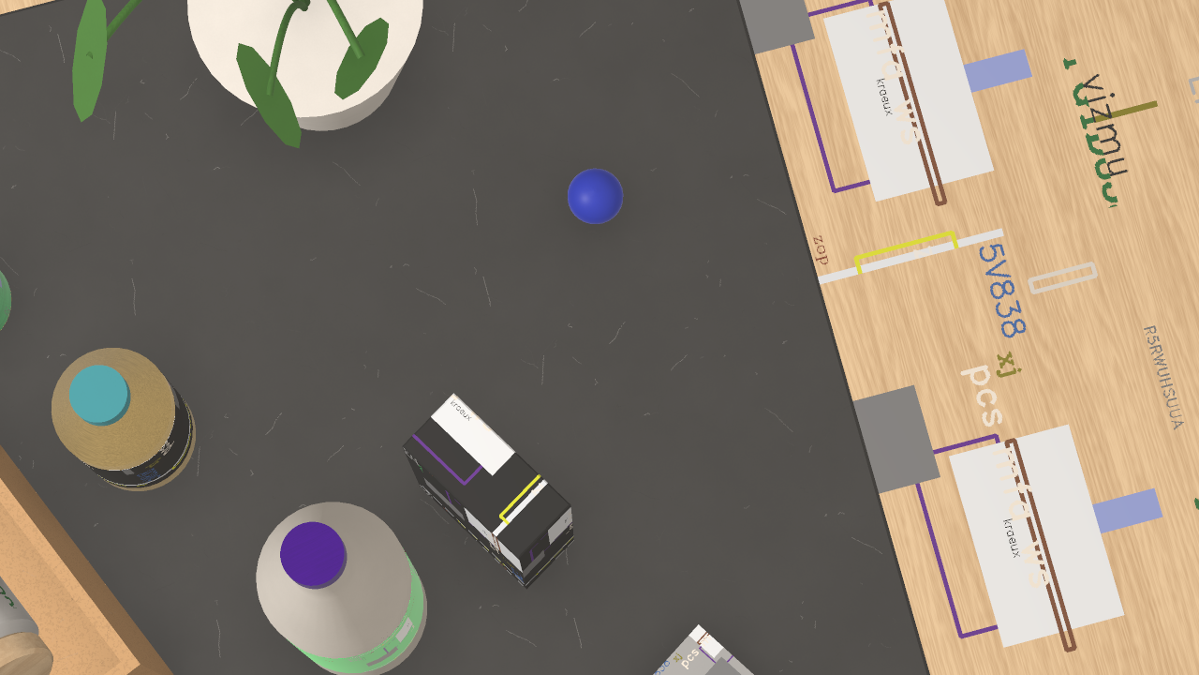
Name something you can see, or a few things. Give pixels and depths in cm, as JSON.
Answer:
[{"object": "bottle", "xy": [342, 589], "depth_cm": 162.6}, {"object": "box", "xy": [490, 490], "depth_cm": 171.2}]

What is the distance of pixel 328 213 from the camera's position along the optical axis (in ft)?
6.267

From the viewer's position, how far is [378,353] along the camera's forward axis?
189.7cm

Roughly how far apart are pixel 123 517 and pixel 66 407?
0.133m

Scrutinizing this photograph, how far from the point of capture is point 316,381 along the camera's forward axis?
189.4 centimetres

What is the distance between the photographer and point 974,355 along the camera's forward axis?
2.808 metres

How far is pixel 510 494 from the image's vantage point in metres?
1.711

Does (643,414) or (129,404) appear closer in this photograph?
(129,404)

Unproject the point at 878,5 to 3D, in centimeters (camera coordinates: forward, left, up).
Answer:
(285.8, -23.6, 28.1)

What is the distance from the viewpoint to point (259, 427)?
1890 mm

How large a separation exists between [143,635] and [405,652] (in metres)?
0.150

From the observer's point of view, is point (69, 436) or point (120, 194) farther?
point (120, 194)

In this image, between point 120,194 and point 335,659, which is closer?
point 335,659

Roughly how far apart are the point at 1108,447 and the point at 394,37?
114.7 cm

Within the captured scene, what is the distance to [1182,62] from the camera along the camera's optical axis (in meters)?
2.849

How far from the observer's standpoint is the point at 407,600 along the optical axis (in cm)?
170.6

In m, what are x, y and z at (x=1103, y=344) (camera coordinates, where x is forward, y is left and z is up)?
(2.809, -0.420, -0.006)

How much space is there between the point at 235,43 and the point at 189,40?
0.409 feet
